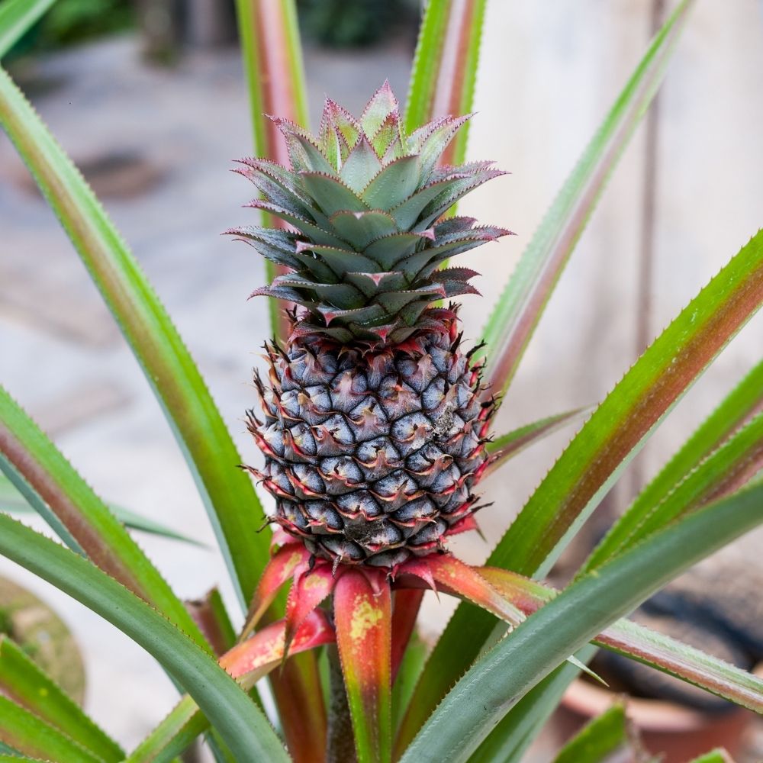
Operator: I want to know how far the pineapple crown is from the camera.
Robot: about 54.9 cm
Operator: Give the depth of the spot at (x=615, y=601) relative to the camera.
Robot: about 45.9 cm
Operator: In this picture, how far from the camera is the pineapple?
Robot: about 57.1 cm
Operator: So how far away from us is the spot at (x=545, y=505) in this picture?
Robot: about 59.9 cm
